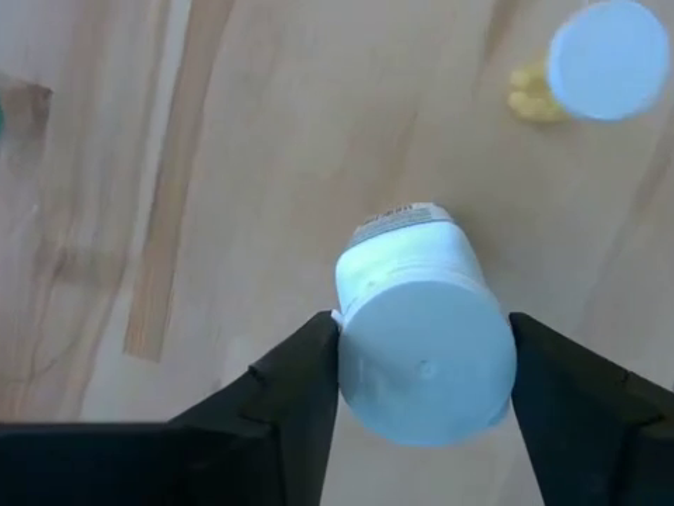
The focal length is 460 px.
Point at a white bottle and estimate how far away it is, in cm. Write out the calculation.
Position in the image: (414, 331)
Endpoints: (342, 333), (505, 315)
Span in pixels = sqrt((505 - 342)^2 + (333 - 315)^2) = 164 px
Physical span ≈ 3.2 cm
Distance = focal length * physical span / span in pixels = 460 * 3.2 / 164 = 9.0 cm
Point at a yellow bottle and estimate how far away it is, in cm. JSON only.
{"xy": [597, 70], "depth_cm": 10.1}
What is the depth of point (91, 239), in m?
0.18
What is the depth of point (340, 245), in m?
0.18
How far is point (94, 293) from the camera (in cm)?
18.8
